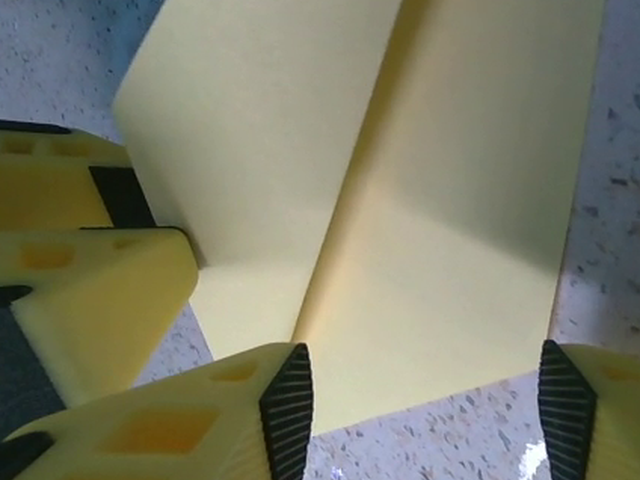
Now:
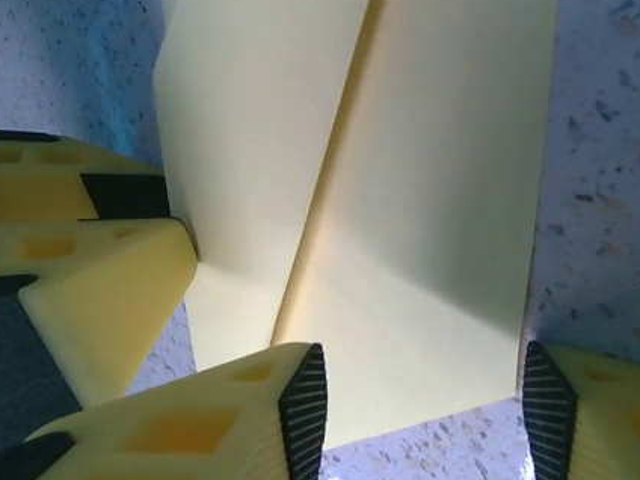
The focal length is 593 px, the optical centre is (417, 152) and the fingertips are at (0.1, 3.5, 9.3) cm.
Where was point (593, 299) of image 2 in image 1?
[623, 275]
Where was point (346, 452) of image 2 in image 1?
[370, 426]
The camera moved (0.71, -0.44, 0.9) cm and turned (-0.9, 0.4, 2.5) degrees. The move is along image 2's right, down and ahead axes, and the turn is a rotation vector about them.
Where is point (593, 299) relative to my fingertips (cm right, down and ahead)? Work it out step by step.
In image 1: (623, 275)
Lens distortion: small
Without the rotation = (623, 275) rotated by (0.9, -0.4, -2.5) degrees = (623, 256)
Shift in y = 256 − 299 = -43 px
Pixels from centre = 256 − 152 = 104 px
Depth = (focal length × move down − pixels from centre × move ahead) ÷ shift = (593 × (-0.44) − 104 × 0.9) ÷ (-43) = (-260.92 − 93.6) ÷ (-43) = -354.52 ÷ (-43) = 8.2 cm
Right of the camera = (x − centre x) × depth ÷ focal length = (593 − 417) × 8.2 ÷ 593 = 2.4 cm
Down from the camera = (y − centre y) × depth ÷ focal length = (299 − 152) × 8.2 ÷ 593 = 2.0 cm
Offset = (right, down, depth) − fingertips = (2.4, 2.0, 8.2) − (0.1, 3.5, 9.3) = (2.3, -1.5, -1.1) cm
Would the fingertips close on that exact spot? maybe
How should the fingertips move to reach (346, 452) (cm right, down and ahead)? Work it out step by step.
In image 1: (370, 426)
Lens distortion: small
Without the rotation = (370, 426) rotated by (0.9, -0.4, -2.5) degrees = (378, 417)
Shift in y = 417 − 452 = -35 px
Pixels from centre = 417 − 152 = 265 px
Depth = (focal length × move down − pixels from centre × move ahead) ÷ shift = (593 × (-0.44) − 265 × 0.9) ÷ (-35) = (-260.92 − 238.5) ÷ (-35) = -499.42 ÷ (-35) = 14.3 cm
Right of the camera = (x − centre x) × depth ÷ focal length = (346 − 417) × 14.3 ÷ 593 = -1.7 cm
Down from the camera = (y − centre y) × depth ÷ focal length = (452 − 152) × 14.3 ÷ 593 = 7.2 cm
Offset = (right, down, depth) − fingertips = (-1.7, 7.2, 14.3) − (0.1, 3.5, 9.3) = (-1.8, 3.7, 5.0) cm
Would the fingertips close on that exact spot? no
